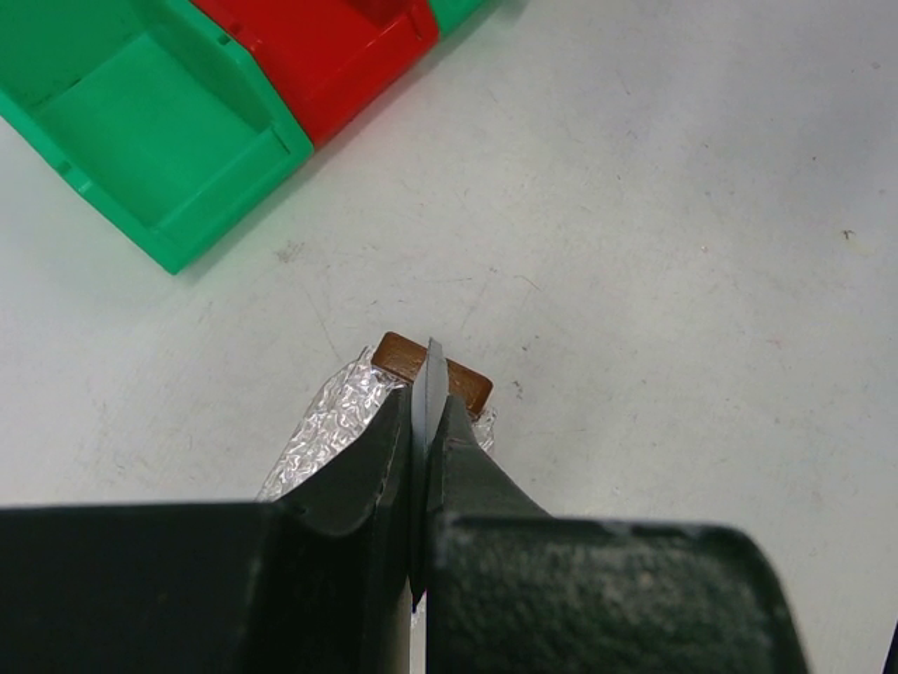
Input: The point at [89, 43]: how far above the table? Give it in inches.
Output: 1.0
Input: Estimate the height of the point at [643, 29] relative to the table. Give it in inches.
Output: 0.0
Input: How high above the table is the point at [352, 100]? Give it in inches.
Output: 1.2
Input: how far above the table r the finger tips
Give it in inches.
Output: 7.7
